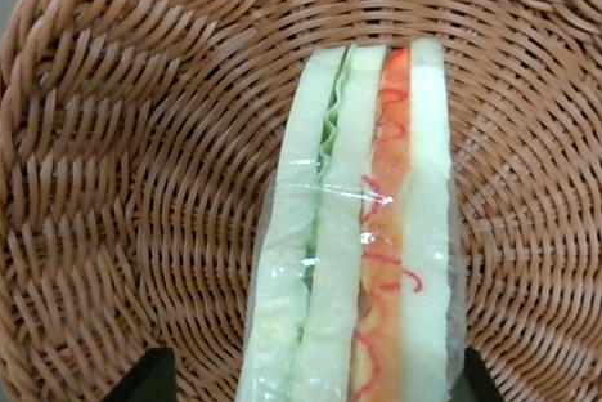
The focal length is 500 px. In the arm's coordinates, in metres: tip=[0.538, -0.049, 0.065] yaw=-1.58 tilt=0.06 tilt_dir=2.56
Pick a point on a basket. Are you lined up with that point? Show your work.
Basket: at (592, 9)
Where the gripper would land: (329, 296)
Offset right in the image ~ 0.094 m
Offset up in the image ~ 0.114 m
Image right, in the arm's axes = (cos(yaw), sin(yaw)) = (cos(-1.58), sin(-1.58)) = (-0.009, -1.000)
Image up, in the arm's axes = (-sin(yaw), cos(yaw)) = (1.000, -0.009)
Move = offset right * image right + offset up * image up = 0.094 * (-0.009, -1.000) + 0.114 * (1.000, -0.009) = (0.113, -0.095) m
Goal = tip + move = (0.538, -0.049) + (0.113, -0.095) = (0.651, -0.144) m
Distance to move = sqrt(0.113**2 + (-0.095)**2) = 0.148 m
Lined up (within 0.02 m)? 0.148 >= 0.02, so no
